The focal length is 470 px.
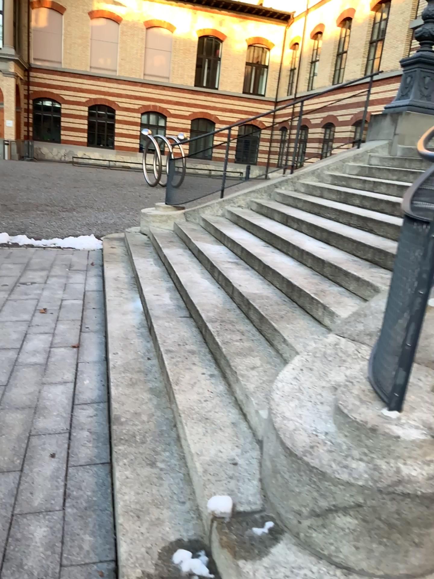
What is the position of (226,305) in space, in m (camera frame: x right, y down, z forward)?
(0.08, 0.17, 3.62)

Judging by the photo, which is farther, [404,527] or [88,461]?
[88,461]

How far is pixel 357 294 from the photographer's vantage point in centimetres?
309

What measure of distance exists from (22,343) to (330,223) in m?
2.93

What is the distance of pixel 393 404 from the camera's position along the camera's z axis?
5.70ft

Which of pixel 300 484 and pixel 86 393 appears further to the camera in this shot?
pixel 86 393

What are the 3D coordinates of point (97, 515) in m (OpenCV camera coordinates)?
(-0.52, 1.01, 2.06)

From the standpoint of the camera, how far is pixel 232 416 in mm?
2389

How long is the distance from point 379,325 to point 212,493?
0.95 m

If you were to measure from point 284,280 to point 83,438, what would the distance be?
185cm

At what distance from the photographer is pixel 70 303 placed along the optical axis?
461 centimetres

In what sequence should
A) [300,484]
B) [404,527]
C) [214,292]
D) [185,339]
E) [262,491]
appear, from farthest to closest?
[214,292] > [185,339] > [262,491] > [300,484] > [404,527]

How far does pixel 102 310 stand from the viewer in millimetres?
4559

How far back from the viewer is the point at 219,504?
1.75 meters

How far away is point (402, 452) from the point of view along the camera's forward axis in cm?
157

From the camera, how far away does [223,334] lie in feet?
10.0

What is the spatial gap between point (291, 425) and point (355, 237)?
2455mm

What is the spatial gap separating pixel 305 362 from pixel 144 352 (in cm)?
144

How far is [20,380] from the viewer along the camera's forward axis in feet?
10.4

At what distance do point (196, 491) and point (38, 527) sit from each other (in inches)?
26.6

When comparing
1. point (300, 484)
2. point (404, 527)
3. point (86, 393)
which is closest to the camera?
point (404, 527)

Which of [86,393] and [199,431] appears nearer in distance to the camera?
[199,431]

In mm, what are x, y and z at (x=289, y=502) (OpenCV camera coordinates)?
(257, 769, 1664)
